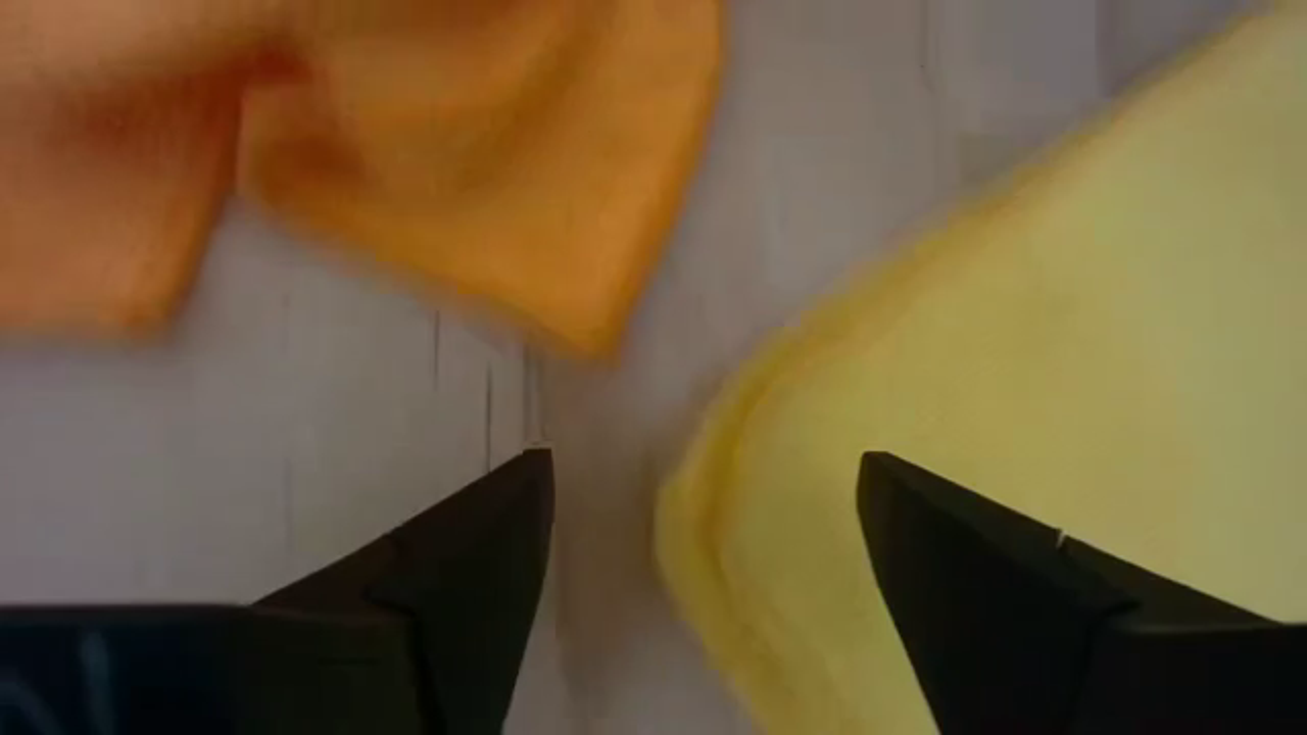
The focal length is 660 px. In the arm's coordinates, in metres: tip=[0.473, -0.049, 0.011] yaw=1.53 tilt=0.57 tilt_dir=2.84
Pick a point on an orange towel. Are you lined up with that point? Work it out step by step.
Orange towel: pixel (474, 133)
Spot straight below the gripper: (711, 489)
Offset right in the picture ≈ -0.042 m
Offset up in the picture ≈ 0.056 m
Picture right, in the arm's axes = (cos(yaw), sin(yaw)) = (cos(1.53), sin(1.53)) = (0.041, 0.999)
Picture up, in the arm's axes = (-sin(yaw), cos(yaw)) = (-0.999, 0.041)
Move = offset right × picture right + offset up × picture up = -0.042 × (0.041, 0.999) + 0.056 × (-0.999, 0.041) = (-0.058, -0.040) m
Goal = tip + move = (0.473, -0.049) + (-0.058, -0.040) = (0.415, -0.089) m
Distance to move = √((-0.058)² + (-0.040)²) = 0.070 m
Lined up (within 0.02 m)? 0.070 ≥ 0.02, so no
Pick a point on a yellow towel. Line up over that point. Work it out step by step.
Yellow towel: pixel (1065, 358)
Spot straight below the gripper: (711, 489)
Offset right in the picture ≈ 0.073 m
Offset up in the picture ≈ 0.026 m
Picture right, in the arm's axes = (cos(yaw), sin(yaw)) = (cos(1.53), sin(1.53)) = (0.041, 0.999)
Picture up, in the arm's axes = (-sin(yaw), cos(yaw)) = (-0.999, 0.041)
Move = offset right × picture right + offset up × picture up = 0.073 × (0.041, 0.999) + 0.026 × (-0.999, 0.041) = (-0.023, 0.074) m
Goal = tip + move = (0.473, -0.049) + (-0.023, 0.074) = (0.450, 0.025) m
Distance to move = √((-0.023)² + 0.074²) = 0.077 m
Already lined up (within 0.02 m)? 0.077 ≥ 0.02, so no
